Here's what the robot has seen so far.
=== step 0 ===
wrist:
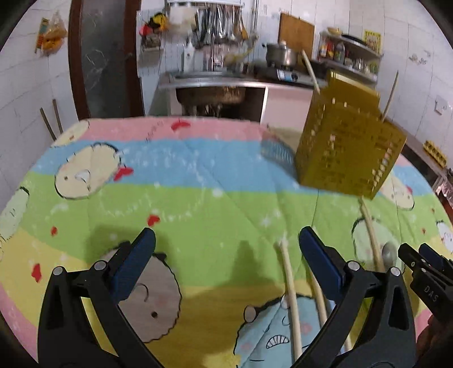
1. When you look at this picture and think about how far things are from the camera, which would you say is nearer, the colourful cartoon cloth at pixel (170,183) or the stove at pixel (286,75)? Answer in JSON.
{"result": "colourful cartoon cloth"}
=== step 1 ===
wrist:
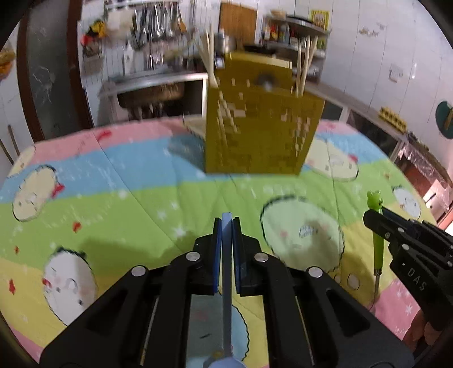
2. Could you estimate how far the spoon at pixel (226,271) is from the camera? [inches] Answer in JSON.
{"result_in": 4.1}
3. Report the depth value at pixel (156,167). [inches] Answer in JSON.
{"result_in": 9.7}
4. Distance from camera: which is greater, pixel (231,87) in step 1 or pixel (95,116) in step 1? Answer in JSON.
{"result": "pixel (95,116) in step 1"}
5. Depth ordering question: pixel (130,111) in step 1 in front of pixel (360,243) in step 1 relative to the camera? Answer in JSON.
{"result": false}
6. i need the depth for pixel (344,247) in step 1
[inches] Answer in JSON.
{"result_in": 6.8}
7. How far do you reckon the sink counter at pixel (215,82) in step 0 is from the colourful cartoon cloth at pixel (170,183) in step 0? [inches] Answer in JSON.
{"result_in": 31.1}
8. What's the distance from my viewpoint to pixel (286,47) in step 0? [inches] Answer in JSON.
{"result_in": 36.6}
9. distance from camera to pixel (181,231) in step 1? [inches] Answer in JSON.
{"result_in": 7.1}
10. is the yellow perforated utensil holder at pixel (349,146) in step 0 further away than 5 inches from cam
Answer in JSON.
{"result": true}
